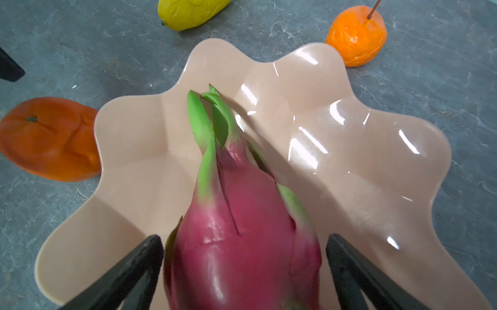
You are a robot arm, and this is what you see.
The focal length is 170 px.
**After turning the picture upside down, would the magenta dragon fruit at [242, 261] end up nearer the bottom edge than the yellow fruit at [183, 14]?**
no

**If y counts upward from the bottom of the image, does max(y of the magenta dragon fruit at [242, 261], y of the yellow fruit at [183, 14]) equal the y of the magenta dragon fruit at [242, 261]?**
no

